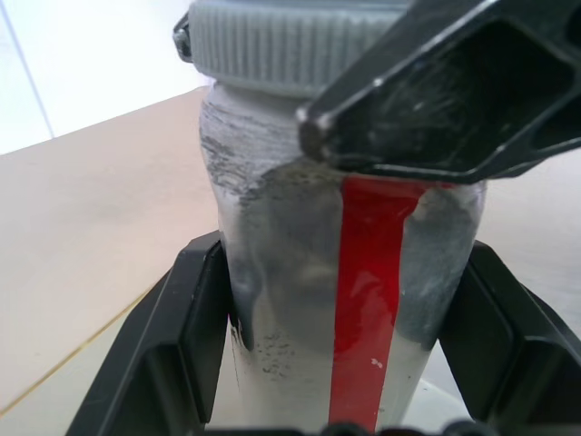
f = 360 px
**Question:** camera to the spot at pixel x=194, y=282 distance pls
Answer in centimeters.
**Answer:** about 7.0 centimetres

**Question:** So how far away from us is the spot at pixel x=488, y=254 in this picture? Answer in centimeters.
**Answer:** about 7.4 centimetres

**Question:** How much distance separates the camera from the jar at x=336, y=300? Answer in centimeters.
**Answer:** about 6.3 centimetres

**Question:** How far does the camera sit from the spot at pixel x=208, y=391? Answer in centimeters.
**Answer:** about 7.3 centimetres

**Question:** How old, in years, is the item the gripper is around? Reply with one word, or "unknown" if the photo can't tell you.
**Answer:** Unknown

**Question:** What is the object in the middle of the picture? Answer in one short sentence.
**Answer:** It is a container with a ridged grey lid.

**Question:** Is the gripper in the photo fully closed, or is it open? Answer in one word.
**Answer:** Open

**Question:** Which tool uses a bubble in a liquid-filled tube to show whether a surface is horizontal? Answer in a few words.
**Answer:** A spirit level

